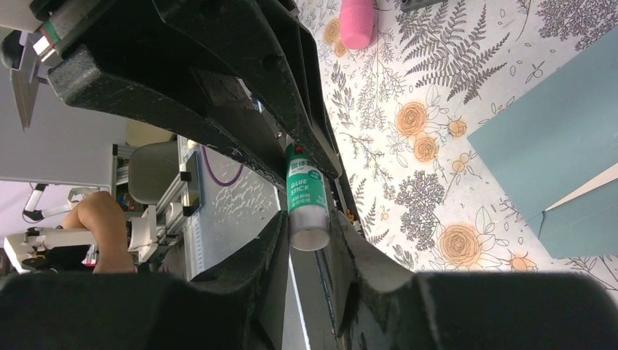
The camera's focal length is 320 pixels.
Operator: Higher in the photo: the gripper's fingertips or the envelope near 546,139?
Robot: the envelope near 546,139
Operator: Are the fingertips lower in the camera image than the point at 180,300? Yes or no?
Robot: no
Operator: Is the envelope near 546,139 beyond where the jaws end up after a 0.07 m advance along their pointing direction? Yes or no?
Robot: yes
